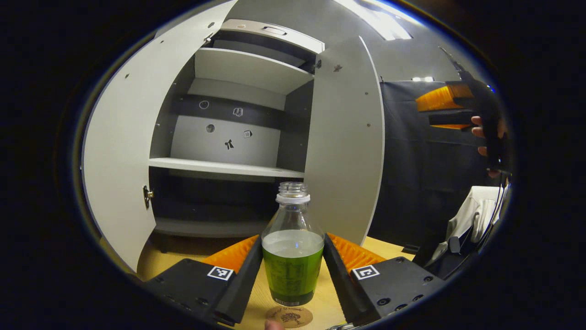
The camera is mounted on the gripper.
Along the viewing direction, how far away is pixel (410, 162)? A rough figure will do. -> 34 inches
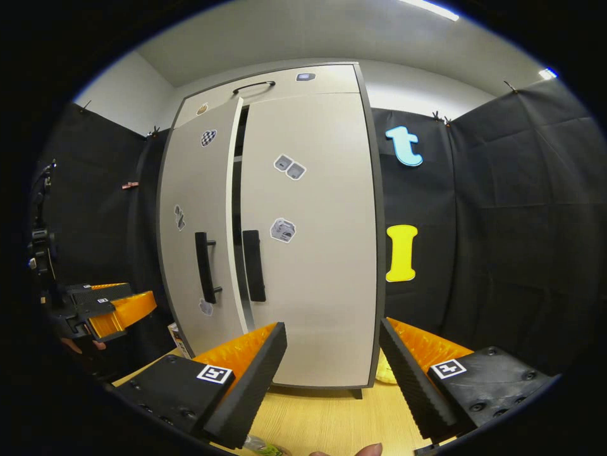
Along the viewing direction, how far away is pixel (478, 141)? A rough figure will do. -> 26 inches
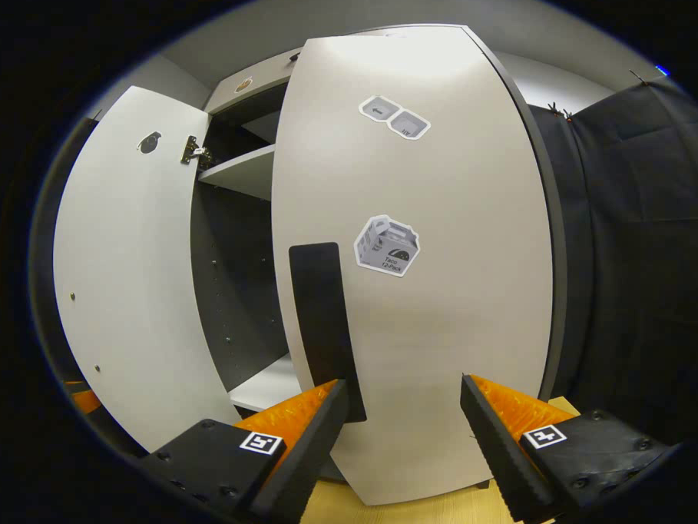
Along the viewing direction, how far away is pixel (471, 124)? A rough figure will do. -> 8 inches
